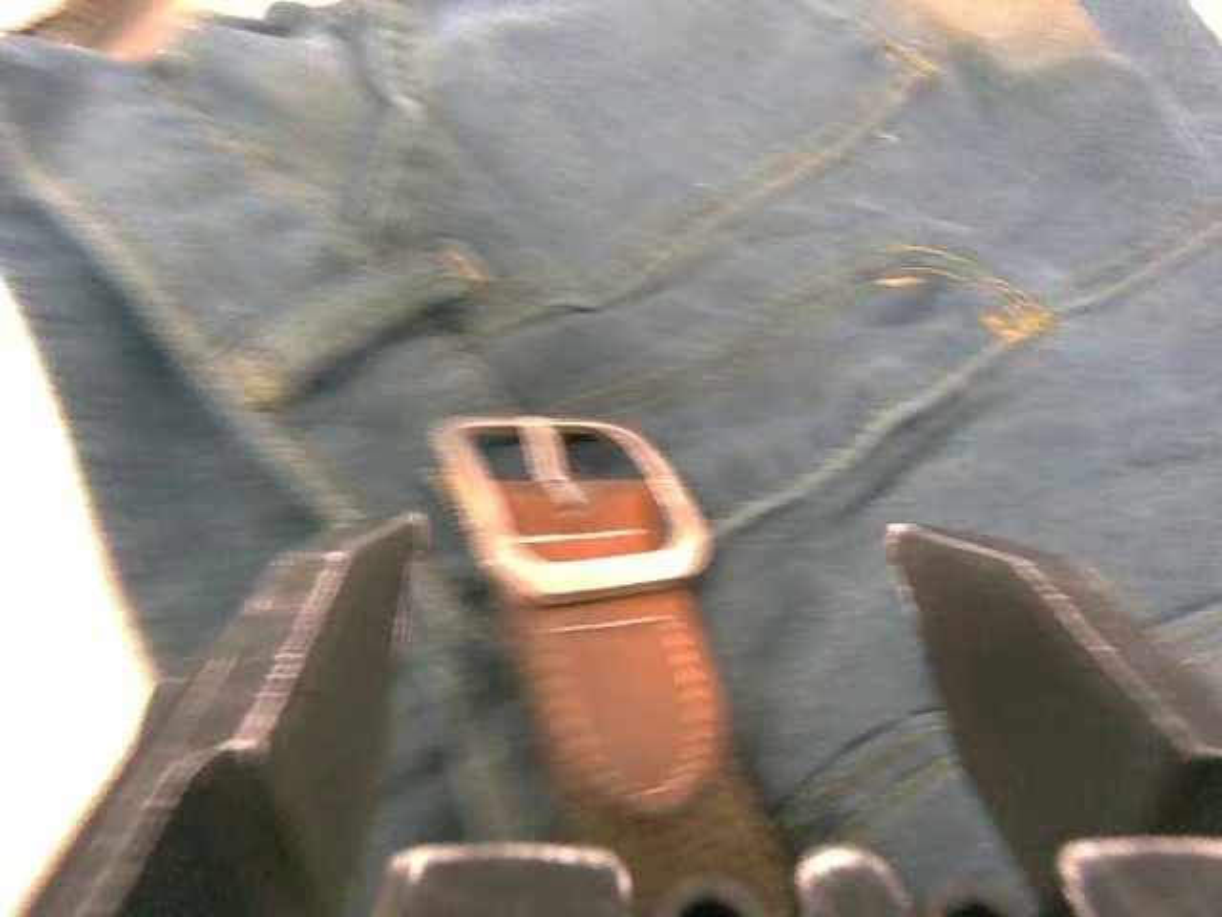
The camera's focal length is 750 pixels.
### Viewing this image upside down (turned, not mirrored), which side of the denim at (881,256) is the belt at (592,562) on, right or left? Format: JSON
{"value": "right"}

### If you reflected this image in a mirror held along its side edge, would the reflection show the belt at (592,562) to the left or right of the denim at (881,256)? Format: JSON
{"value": "right"}

